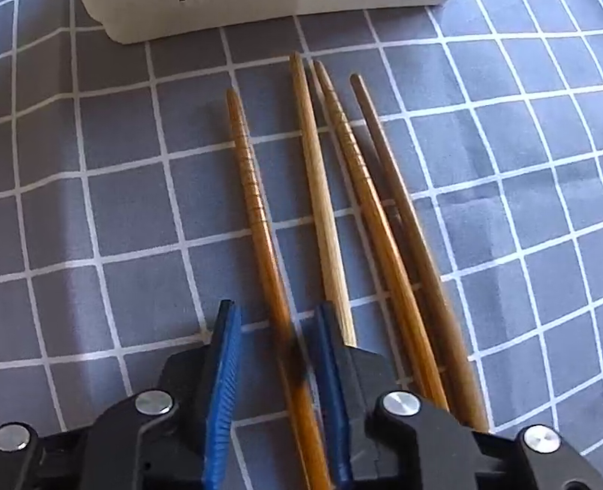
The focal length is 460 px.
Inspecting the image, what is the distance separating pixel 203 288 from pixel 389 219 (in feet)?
0.197

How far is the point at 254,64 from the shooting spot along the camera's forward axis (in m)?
0.144

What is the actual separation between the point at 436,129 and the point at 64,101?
0.415 feet

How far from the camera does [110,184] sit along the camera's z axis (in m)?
0.133

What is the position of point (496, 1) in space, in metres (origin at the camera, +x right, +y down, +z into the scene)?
(0.084, -0.100, 0.163)

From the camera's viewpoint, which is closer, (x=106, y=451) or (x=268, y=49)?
(x=106, y=451)

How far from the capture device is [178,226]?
13.4cm

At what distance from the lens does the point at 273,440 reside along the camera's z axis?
5.04 inches

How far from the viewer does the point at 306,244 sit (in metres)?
0.138

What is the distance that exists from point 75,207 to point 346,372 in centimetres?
9.5

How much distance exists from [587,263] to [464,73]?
85mm

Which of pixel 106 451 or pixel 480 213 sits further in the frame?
pixel 480 213

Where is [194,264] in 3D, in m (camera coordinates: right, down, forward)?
(-0.031, 0.006, 0.133)

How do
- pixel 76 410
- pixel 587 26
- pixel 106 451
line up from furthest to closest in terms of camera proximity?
1. pixel 587 26
2. pixel 76 410
3. pixel 106 451

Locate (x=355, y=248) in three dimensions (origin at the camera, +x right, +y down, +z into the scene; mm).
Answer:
(16, 1, 139)

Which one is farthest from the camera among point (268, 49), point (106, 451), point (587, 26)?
point (587, 26)

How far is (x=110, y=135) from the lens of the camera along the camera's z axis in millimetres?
135

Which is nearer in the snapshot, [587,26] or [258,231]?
[258,231]

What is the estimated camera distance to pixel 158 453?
0.073m

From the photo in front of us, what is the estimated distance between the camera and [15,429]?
6.8 cm

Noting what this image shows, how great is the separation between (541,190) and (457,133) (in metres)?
0.038

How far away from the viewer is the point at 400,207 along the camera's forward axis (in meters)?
0.141
